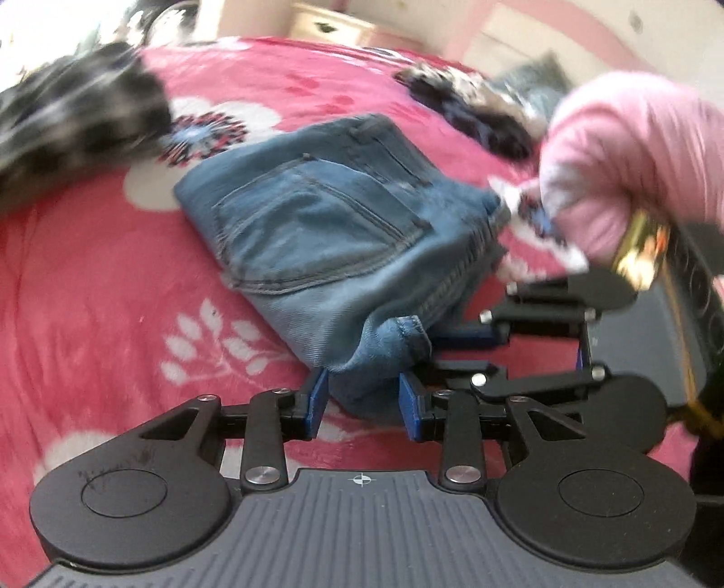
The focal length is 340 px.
[request] How much more remote from the camera is the spot at (457,301) than the spot at (346,336)?
[reply] 6.2 centimetres.
[request] How much more remote from the camera is the spot at (126,174) than the spot at (118,427)?
[reply] 10.9 centimetres.
[request] How much more remote from the camera is the spot at (232,78) than the spot at (573,391)?
[reply] 30.5 centimetres.
[request] How far back from the lens is the spot at (328,277)?
[reply] 18.5 centimetres.
